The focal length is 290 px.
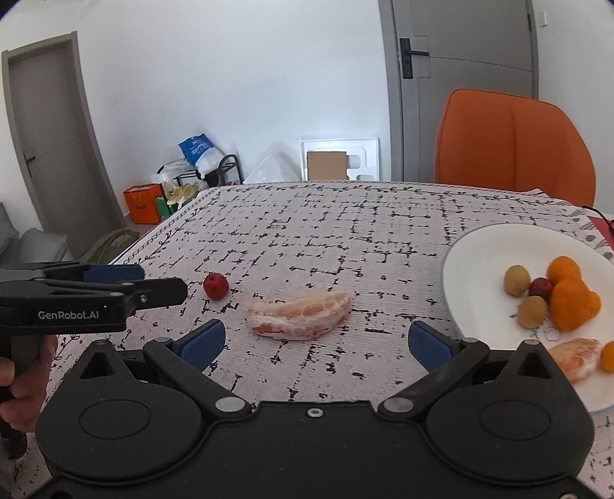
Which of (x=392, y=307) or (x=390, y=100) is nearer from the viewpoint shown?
(x=392, y=307)

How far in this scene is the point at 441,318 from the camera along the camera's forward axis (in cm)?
20.8

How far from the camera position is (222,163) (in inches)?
65.99

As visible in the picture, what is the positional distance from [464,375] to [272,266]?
238 millimetres

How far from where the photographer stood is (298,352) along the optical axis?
0.668ft

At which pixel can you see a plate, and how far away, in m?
(476, 265), 0.221 m

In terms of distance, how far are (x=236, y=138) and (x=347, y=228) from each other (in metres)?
1.711

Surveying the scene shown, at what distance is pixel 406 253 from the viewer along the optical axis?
0.916ft

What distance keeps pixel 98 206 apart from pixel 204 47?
1.713 meters

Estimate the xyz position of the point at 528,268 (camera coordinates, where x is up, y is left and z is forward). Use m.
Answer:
(-0.015, -0.203, 0.218)

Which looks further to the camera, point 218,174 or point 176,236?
point 218,174

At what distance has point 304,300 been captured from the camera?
22.6 cm

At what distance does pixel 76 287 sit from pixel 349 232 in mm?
273

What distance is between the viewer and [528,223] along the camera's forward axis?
290mm

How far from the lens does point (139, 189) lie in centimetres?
206.4

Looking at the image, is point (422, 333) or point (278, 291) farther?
point (278, 291)

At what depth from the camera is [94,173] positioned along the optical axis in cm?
196.3

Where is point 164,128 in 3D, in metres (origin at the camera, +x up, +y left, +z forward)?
(0.964, 1.166, 1.839)
